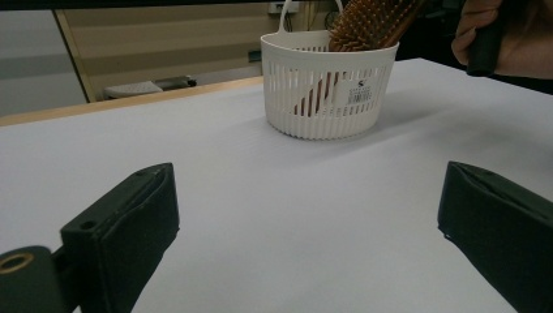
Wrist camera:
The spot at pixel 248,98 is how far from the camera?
The camera is 43.9 cm from the spot at pixel 248,98.

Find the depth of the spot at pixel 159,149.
Around 31.2 cm.

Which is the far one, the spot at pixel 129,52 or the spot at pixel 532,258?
The spot at pixel 129,52 is the more distant one.

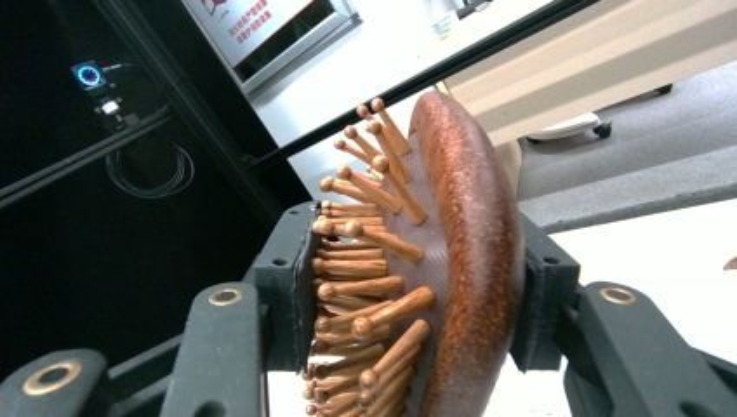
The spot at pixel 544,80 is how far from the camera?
The camera is 115.6 cm from the spot at pixel 544,80.

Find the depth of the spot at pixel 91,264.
Around 112.6 cm.

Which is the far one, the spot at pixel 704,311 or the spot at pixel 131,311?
The spot at pixel 131,311 is the more distant one.

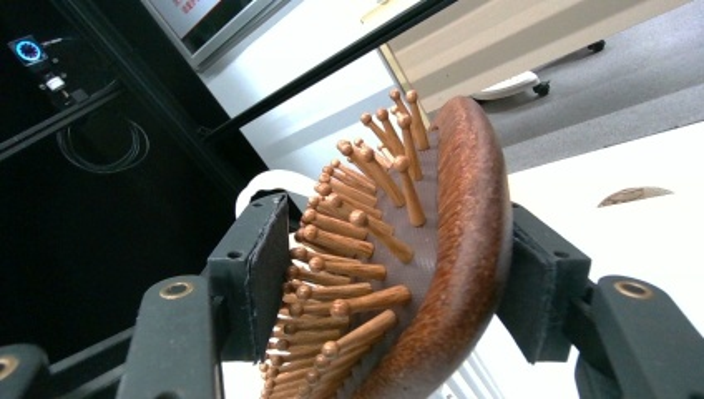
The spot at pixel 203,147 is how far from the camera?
The camera is 136.6 cm from the spot at pixel 203,147.

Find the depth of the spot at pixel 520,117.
Around 159.0 cm.

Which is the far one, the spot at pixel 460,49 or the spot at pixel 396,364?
The spot at pixel 460,49 is the more distant one.

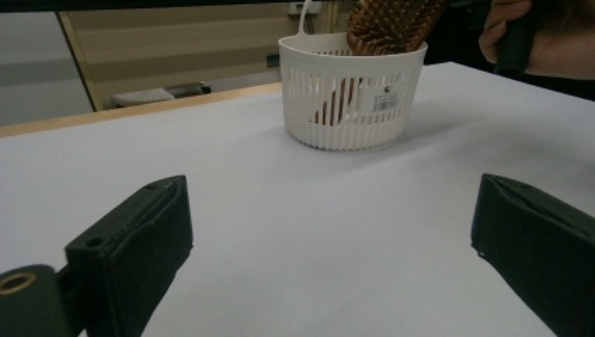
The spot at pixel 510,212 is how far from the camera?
The camera is 7.5 cm from the spot at pixel 510,212.

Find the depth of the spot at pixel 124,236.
Around 6.1 cm.

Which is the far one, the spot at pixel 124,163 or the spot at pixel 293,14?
The spot at pixel 293,14 is the more distant one.

